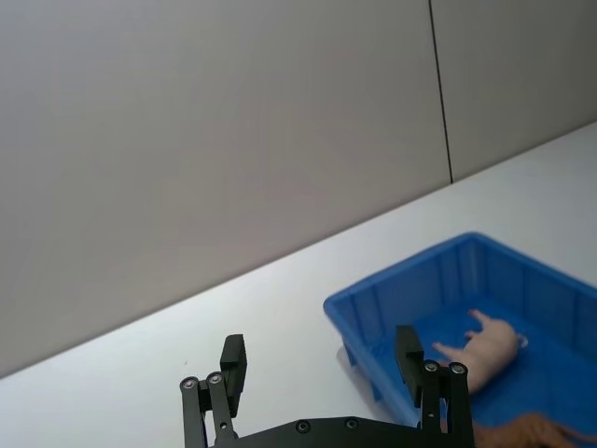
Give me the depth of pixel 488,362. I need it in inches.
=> 11.7 inches.
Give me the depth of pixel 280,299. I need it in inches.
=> 18.6 inches.
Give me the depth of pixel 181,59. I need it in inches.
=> 18.4 inches.
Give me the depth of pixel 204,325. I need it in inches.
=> 18.2 inches.
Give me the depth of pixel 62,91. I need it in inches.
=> 16.3 inches.
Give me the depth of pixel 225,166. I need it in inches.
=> 20.6 inches.
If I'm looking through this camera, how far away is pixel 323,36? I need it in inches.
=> 20.8 inches.
